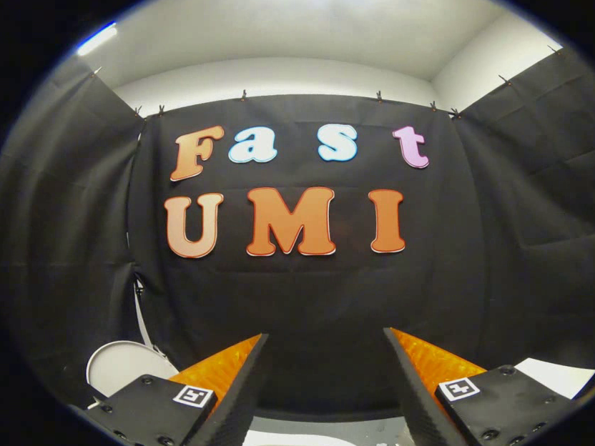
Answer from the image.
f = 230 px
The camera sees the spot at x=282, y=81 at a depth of 180.6 cm.
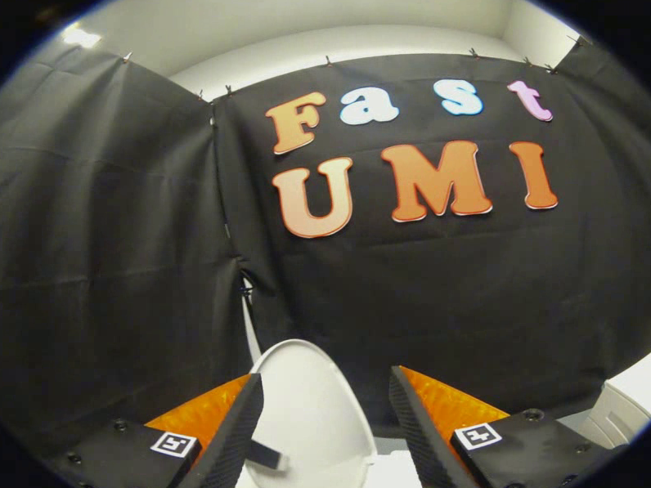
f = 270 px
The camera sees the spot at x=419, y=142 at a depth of 92.4 cm.
